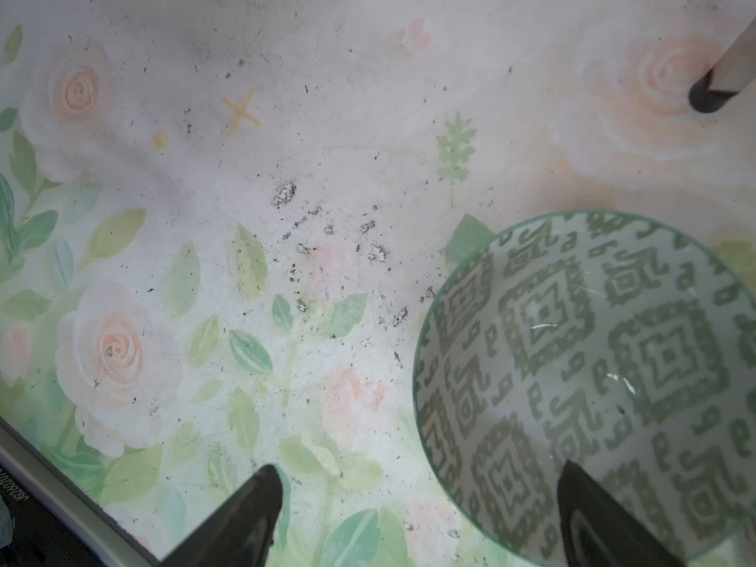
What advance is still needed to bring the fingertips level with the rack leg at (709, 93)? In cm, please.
Roughly 10.6 cm ahead of the tips.

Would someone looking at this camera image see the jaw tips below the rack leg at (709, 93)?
Yes.

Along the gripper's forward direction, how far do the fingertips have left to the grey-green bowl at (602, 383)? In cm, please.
5.7 cm forward.

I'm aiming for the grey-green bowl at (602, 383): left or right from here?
The answer is right.

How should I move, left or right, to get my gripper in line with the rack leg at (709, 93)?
Right, judging by the image.

